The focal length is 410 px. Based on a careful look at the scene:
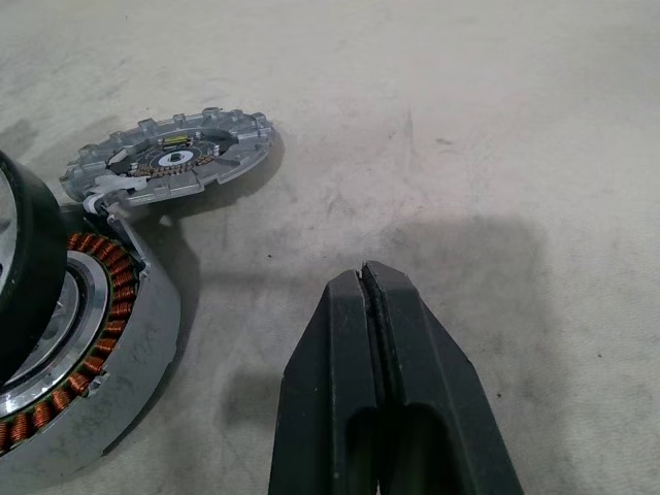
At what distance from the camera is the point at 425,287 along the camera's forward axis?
5.20 inches

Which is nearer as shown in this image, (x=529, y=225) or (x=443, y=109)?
(x=529, y=225)

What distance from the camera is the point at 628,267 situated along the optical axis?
0.400 ft

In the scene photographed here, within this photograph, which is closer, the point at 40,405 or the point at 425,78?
the point at 40,405

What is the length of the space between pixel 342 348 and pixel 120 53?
309 mm

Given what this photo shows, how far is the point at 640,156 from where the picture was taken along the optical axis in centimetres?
14.4

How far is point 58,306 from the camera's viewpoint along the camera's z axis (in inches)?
4.89

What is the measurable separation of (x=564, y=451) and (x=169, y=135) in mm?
195

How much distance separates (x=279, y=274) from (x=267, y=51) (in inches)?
6.44

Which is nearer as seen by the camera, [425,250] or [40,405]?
[40,405]

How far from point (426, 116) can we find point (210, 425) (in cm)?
14.9

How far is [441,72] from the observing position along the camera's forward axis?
0.196m

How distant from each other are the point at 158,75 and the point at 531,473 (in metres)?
0.276

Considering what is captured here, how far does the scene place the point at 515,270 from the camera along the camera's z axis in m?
0.129

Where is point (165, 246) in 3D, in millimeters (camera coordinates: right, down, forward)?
(-65, -1, 165)

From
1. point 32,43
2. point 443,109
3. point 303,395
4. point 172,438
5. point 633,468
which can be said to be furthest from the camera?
point 32,43

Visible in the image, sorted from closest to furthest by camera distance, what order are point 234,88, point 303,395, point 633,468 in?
point 303,395 < point 633,468 < point 234,88

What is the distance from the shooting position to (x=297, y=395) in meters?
0.063

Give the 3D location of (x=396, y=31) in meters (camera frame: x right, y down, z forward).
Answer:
(0.039, -0.121, 0.225)

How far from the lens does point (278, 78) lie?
223mm

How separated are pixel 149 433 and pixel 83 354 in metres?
0.030

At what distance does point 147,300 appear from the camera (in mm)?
121

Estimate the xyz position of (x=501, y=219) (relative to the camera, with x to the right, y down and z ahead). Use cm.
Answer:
(6.1, -1.0, 14.1)
